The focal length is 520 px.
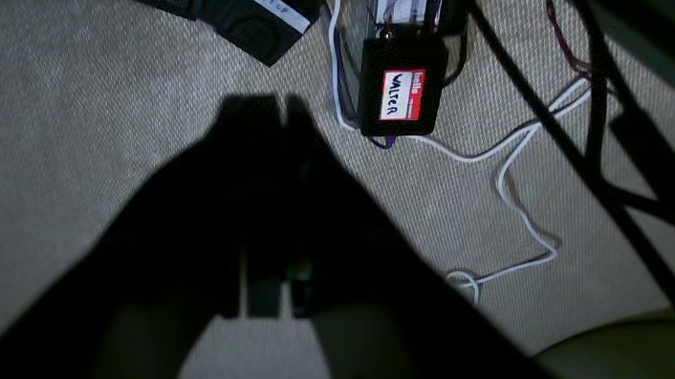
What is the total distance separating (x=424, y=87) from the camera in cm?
68.9

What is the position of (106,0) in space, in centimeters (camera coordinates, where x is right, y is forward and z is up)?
(-29.4, 61.6, 24.2)

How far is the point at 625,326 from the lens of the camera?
4.491ft

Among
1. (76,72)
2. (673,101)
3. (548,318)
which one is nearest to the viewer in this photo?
(76,72)

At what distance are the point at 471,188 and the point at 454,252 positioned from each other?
177 mm

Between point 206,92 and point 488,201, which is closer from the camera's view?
point 206,92

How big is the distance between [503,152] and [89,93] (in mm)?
689

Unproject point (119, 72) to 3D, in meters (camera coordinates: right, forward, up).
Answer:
(-0.305, 0.683, 0.164)

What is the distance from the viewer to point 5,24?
61.1 centimetres

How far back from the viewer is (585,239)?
1144 millimetres

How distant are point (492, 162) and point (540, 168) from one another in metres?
0.10

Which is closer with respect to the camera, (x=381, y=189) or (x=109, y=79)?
(x=109, y=79)

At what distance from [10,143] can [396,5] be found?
1.969 ft

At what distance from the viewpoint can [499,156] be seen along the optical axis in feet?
3.12

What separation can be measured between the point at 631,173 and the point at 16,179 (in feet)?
3.56

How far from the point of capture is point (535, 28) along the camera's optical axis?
0.80 m

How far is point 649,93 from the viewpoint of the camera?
935 mm

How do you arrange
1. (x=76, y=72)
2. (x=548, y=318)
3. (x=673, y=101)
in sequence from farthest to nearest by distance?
1. (x=548, y=318)
2. (x=673, y=101)
3. (x=76, y=72)

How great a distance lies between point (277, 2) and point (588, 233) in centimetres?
82.5

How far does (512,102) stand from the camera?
0.88 metres

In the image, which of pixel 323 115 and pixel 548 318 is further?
pixel 548 318

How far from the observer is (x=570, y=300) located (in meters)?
1.29

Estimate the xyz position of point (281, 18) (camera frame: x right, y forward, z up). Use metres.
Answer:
(-0.071, 0.637, 0.214)
